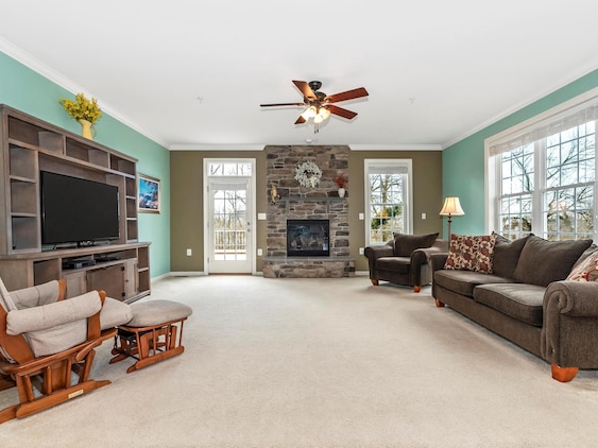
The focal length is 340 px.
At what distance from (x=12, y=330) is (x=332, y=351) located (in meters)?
1.98

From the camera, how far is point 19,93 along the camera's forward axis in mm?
3123

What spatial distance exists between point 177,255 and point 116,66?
159 inches

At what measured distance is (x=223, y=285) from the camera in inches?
222

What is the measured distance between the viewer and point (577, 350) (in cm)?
206

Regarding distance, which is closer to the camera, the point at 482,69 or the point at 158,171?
the point at 482,69

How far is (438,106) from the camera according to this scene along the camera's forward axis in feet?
15.0

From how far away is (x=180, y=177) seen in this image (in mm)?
6728

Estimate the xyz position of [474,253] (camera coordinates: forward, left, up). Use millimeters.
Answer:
(3951, -2066, -346)

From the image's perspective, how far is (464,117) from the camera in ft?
16.6

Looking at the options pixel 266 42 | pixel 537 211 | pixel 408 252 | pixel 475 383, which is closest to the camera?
pixel 475 383

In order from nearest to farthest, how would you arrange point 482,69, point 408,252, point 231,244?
point 482,69 → point 408,252 → point 231,244

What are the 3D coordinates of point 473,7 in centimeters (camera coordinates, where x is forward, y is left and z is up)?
(249, -128, 159)

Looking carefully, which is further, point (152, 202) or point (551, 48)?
point (152, 202)

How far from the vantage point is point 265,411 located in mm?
1776

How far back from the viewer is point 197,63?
330 cm

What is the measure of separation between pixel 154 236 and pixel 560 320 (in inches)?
227

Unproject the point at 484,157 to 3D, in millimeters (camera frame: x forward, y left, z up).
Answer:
(5307, -2936, 1045)

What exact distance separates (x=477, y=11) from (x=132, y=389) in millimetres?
3526

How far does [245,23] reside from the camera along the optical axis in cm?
266

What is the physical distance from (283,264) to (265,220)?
3.30 ft

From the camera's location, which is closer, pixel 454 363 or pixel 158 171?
pixel 454 363

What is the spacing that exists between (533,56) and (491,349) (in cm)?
275
